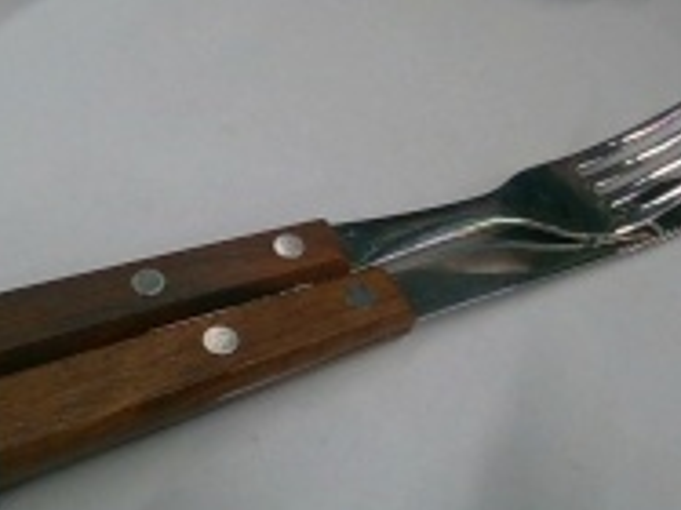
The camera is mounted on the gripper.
Let me check the distance from the handles at (x=121, y=355) to the point at (x=413, y=464).
A: 3.4 centimeters B: 5.2 centimeters
B
I need to know which is nearer the camera, the point at (x=500, y=278) or the point at (x=413, y=464).
A: the point at (x=500, y=278) B: the point at (x=413, y=464)
B
Depth estimate for the handles at (x=121, y=355), please.
A: 27.3 centimeters B: 2.6 centimeters C: 5.7 centimeters D: 12.4 centimeters
D
What's the depth of the point at (x=41, y=329) in this frame?
A: 23.5 centimeters B: 12.7 centimeters
B
In this image, which is closer: the point at (x=639, y=27) or the point at (x=198, y=464)?
A: the point at (x=198, y=464) B: the point at (x=639, y=27)
A
How far into the scene is the point at (x=493, y=224), counting from the camera?
A: 9.7 centimeters B: 16.8 centimeters
B
How distant is the point at (x=653, y=74) from the point at (x=639, y=27)?
2.2 centimeters
Distance of the point at (x=41, y=329) relative to the point at (x=500, y=278)?
A: 8.8 centimeters B: 2.1 centimeters C: 1.0 centimeters D: 4.3 centimeters
A
